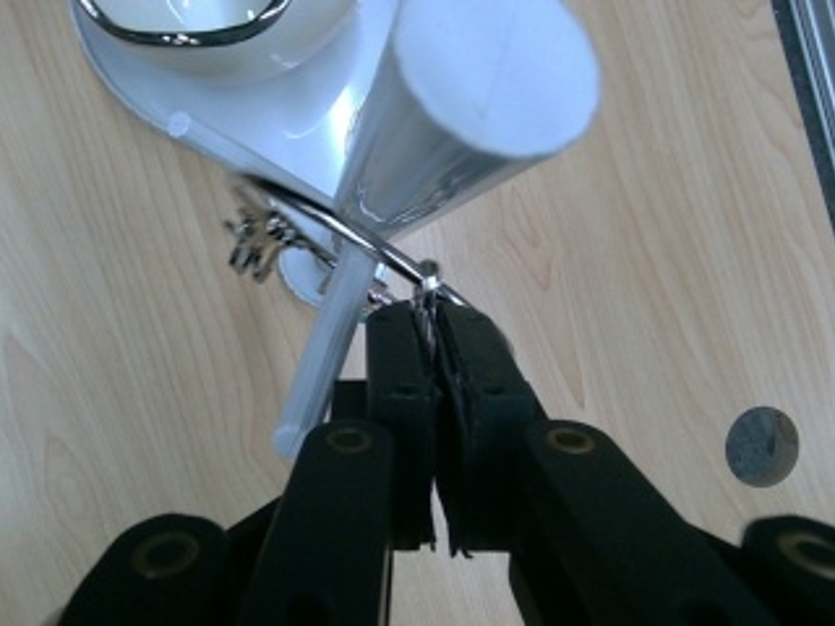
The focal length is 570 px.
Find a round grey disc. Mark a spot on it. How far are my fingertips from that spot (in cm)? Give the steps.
Where the fingertips would meet: at (419, 345), depth: about 11.2 cm
Round grey disc: at (763, 442), depth: about 34.6 cm
Forward = object depth - fingertip depth = 34.6 - 11.2 = 23.4 cm
Right of the fingertips: about 23.0 cm
Down from the fingertips: about 7.3 cm
Straight-line distance = sqrt(forward^2 + right^2 + down^2) = sqrt(23.4^2 + 23.0^2 + 7.3^2) = 33.6 cm
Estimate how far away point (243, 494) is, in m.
0.301
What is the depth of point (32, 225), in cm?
28.6
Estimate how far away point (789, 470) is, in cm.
34.6
